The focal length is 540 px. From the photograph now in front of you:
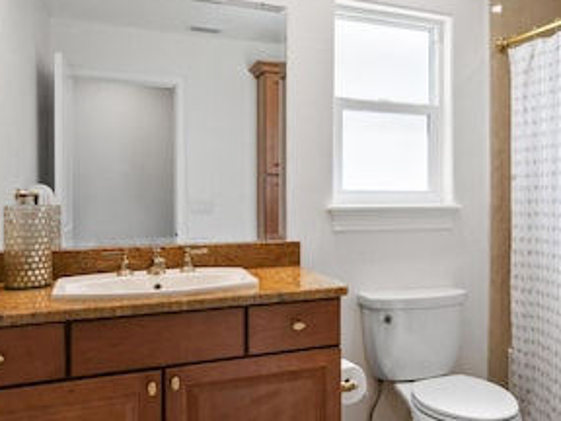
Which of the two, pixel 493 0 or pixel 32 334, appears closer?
pixel 32 334

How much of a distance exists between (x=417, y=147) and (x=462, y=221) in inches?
16.5

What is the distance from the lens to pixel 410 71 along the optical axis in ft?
8.33

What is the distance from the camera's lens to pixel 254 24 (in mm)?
2257

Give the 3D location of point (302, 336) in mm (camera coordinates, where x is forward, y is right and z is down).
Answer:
(1724, 81, 389)

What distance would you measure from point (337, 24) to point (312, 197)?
813mm

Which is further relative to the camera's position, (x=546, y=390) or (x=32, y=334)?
(x=546, y=390)

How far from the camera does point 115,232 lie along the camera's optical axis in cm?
219

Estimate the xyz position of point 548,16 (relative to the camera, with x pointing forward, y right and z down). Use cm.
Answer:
(253, 136, -100)

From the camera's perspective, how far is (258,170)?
89.2 inches

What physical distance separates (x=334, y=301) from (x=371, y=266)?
0.67m

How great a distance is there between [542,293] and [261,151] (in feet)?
4.52

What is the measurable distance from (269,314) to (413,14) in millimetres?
1574

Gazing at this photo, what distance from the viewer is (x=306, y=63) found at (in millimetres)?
2302

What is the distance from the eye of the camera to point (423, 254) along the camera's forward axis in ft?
8.00

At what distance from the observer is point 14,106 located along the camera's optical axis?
6.94 feet

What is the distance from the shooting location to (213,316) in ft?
5.42

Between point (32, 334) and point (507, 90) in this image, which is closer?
point (32, 334)

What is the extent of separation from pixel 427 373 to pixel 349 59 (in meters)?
1.44

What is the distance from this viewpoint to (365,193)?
96.8 inches

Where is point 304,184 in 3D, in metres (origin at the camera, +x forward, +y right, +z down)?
(2.31, 0.12, -0.11)
